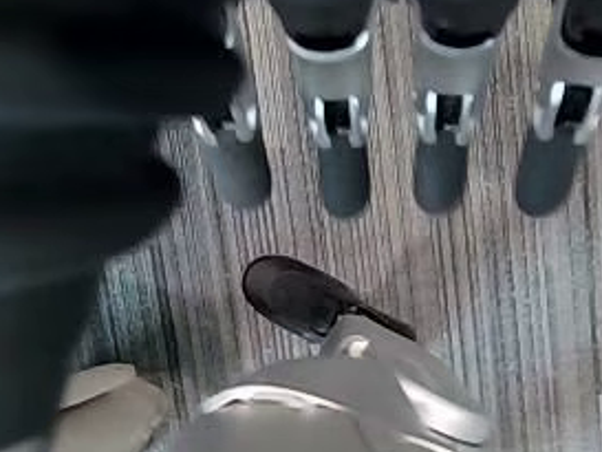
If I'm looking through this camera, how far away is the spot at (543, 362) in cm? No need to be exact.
61 cm.

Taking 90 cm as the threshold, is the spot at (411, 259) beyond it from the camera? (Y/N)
N.

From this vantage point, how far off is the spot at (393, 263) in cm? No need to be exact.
63 cm.

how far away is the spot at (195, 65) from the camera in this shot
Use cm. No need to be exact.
7 cm.

